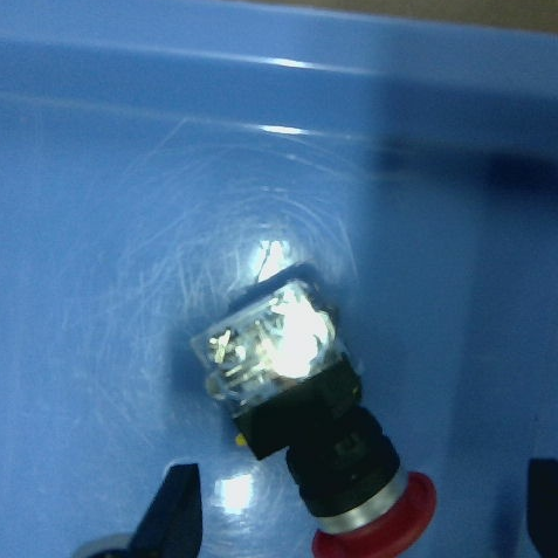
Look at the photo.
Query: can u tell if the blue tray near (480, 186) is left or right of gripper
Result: right
